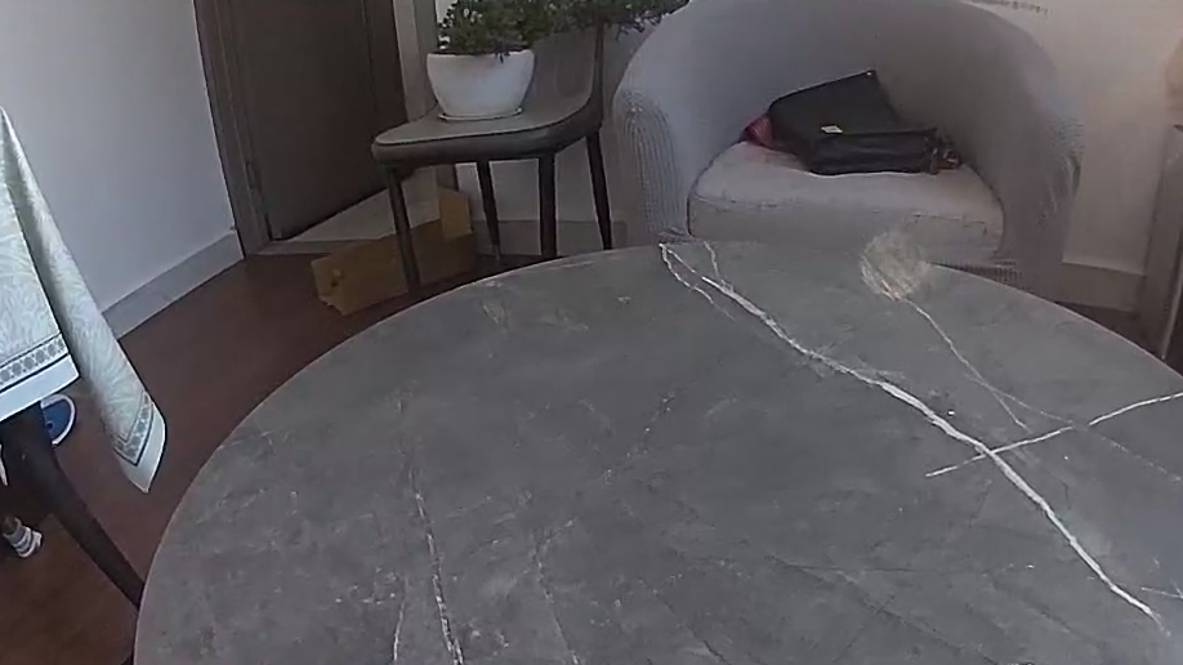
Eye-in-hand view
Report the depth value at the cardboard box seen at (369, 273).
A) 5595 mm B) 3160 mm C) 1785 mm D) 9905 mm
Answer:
C
